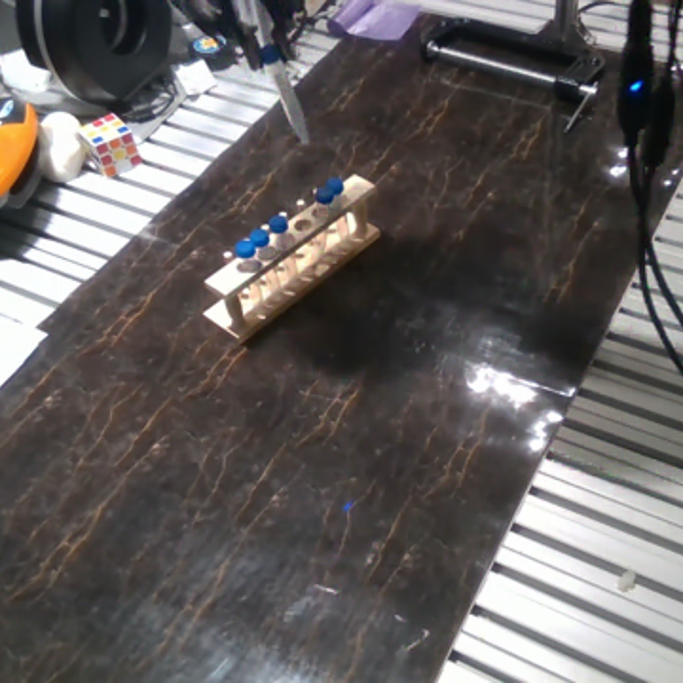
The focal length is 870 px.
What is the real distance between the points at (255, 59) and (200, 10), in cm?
6.9
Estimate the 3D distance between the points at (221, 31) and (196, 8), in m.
0.031
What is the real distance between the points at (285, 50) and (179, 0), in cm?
10.1
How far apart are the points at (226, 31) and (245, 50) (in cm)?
2.5
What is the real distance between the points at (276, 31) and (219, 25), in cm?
5.1
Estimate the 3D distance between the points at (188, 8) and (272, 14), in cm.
7.3
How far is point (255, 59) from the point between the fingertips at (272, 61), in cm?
1.6
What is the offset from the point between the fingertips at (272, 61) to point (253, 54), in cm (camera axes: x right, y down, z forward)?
-1.6, -0.5, -0.8
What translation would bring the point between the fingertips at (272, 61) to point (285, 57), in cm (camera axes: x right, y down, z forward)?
1.5, 0.1, -1.4
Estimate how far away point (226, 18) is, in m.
0.782
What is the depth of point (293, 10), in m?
0.780
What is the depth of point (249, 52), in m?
0.810
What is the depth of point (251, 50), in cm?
81.8
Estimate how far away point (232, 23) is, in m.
0.786
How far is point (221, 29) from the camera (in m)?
0.795
